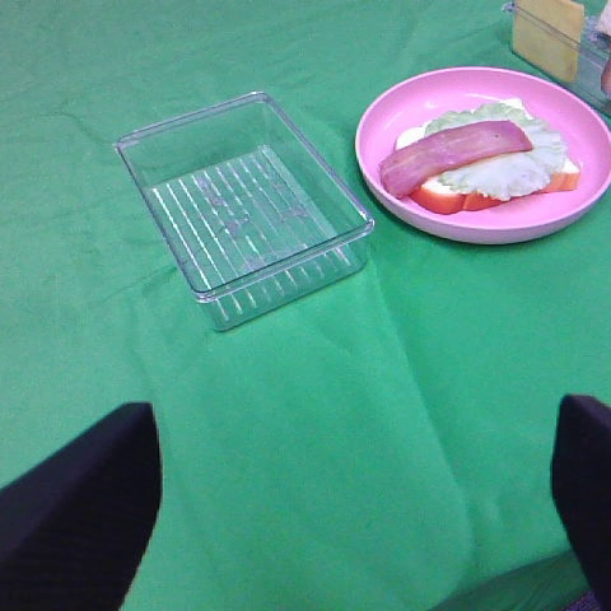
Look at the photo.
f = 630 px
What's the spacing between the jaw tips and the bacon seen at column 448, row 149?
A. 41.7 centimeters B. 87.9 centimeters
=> A
